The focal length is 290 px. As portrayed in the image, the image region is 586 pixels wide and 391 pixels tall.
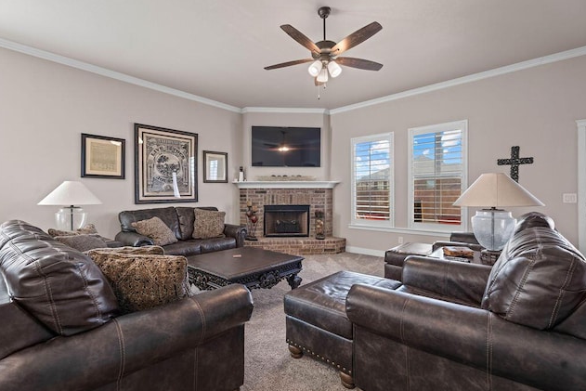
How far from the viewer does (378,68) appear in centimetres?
294

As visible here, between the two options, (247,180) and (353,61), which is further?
(247,180)

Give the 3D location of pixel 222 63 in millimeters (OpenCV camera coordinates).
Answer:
(-935, -1742, 3821)

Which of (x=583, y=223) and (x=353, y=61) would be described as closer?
(x=353, y=61)

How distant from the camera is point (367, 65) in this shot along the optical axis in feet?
9.46

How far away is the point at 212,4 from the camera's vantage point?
2.61 m

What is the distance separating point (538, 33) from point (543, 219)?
7.86ft

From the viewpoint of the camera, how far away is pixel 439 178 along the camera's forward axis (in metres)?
4.66

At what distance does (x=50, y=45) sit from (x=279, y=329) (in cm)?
405

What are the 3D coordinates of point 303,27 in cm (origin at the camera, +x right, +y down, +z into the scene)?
(10, -174, 300)

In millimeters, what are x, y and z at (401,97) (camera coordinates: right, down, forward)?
(1871, -1682, 5006)

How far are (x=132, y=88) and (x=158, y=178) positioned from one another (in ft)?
4.60

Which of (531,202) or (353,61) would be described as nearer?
(531,202)

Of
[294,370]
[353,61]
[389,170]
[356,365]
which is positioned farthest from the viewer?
[389,170]

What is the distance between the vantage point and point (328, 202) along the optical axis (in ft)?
19.2

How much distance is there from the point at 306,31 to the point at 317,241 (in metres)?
3.51

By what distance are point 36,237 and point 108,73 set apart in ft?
11.6

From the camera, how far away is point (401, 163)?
5038 millimetres

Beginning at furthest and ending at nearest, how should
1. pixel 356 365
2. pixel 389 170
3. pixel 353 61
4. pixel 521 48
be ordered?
pixel 389 170
pixel 521 48
pixel 353 61
pixel 356 365

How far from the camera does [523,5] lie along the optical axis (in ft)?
8.61

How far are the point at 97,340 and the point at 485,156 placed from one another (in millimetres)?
4847

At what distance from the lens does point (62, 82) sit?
367cm

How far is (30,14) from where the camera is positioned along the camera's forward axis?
274 centimetres
